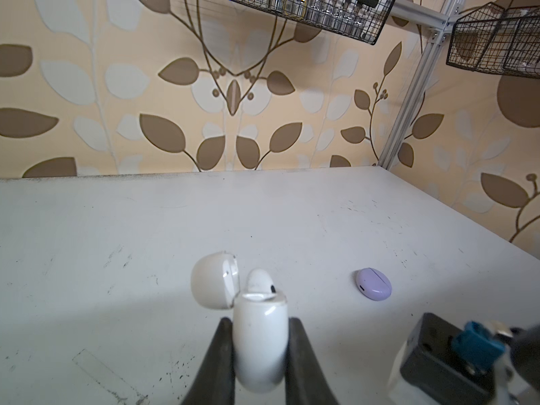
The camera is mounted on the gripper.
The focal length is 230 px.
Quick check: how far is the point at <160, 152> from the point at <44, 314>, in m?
About 0.387m

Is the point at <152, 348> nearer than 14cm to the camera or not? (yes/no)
No

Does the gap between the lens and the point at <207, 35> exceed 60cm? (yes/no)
No

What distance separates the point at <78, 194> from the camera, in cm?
About 42.5cm

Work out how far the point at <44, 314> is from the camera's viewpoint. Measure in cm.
About 24.3cm

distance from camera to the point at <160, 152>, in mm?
About 550mm

